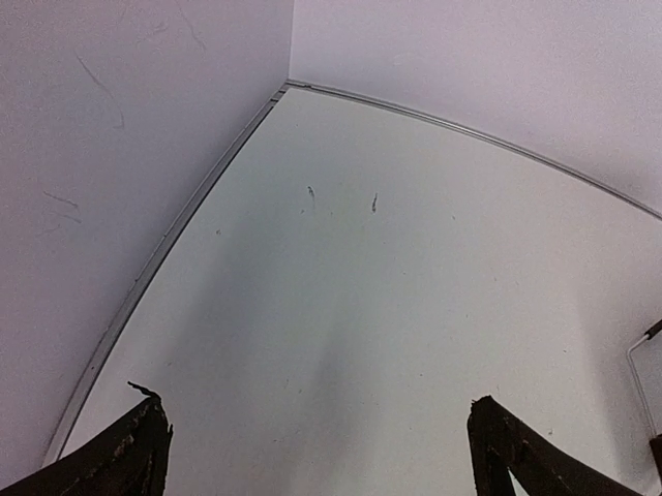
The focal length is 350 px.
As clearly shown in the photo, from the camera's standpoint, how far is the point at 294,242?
30.7 cm

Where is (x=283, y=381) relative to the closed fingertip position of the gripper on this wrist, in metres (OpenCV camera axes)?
(-0.027, 0.045, 0.136)

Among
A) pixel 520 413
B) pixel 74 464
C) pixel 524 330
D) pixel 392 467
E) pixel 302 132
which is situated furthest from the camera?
pixel 302 132

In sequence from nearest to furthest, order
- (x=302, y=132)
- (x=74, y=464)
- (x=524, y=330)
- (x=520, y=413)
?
(x=74, y=464) < (x=520, y=413) < (x=524, y=330) < (x=302, y=132)

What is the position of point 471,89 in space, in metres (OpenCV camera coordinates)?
(0.218, -0.223, 0.452)

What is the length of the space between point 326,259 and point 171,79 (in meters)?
0.202

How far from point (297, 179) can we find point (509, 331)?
252mm

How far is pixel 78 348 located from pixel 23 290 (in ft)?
0.241

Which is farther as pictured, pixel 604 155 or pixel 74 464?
pixel 604 155

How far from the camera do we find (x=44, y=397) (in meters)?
0.173

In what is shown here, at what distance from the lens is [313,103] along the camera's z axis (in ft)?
1.516

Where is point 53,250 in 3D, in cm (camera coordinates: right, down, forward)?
(-17.0, 0.6, 17.8)

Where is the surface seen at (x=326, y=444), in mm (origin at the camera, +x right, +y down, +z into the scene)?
(3, 133, 204)

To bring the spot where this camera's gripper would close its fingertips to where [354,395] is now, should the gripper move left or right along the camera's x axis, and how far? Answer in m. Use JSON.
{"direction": "right", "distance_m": 0.022}

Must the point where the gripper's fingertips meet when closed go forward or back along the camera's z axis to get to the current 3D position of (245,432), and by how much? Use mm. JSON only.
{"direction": "forward", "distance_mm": 111}

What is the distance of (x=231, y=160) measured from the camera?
1.227 ft

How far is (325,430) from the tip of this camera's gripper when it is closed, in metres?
0.138

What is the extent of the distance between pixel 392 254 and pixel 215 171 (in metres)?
0.205

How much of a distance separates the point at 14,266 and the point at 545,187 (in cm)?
55.0

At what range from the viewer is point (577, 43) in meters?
0.341

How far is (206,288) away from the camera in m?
0.270

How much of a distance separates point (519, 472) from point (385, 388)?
176mm

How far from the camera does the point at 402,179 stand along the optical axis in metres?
0.376

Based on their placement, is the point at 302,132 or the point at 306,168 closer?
the point at 306,168

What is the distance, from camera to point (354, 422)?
21.5 cm

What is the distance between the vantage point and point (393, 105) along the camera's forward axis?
50.0cm

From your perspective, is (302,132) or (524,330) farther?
(302,132)
